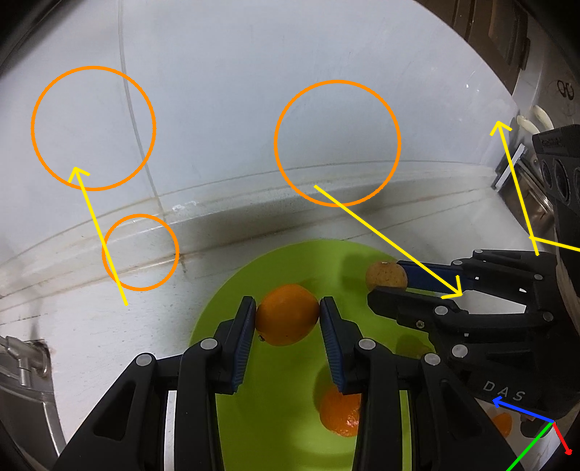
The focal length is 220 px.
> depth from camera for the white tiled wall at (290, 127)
Approximately 15.1 cm.
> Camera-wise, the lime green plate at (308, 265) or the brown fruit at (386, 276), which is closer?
The brown fruit is nearer the lens.
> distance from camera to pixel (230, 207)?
Somewhere near 17.9 cm.
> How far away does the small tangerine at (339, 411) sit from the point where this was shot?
Maybe 10.1 cm.
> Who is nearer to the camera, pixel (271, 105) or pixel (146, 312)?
It's pixel (271, 105).
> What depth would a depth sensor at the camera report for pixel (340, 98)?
I'd estimate 14.2 cm.
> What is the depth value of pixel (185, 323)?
15.8 cm.
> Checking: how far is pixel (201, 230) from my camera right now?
Around 18.2 cm.
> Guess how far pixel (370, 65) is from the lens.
Maybe 12.1 cm.
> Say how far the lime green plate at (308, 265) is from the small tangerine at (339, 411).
About 11.5 cm, straight-line.
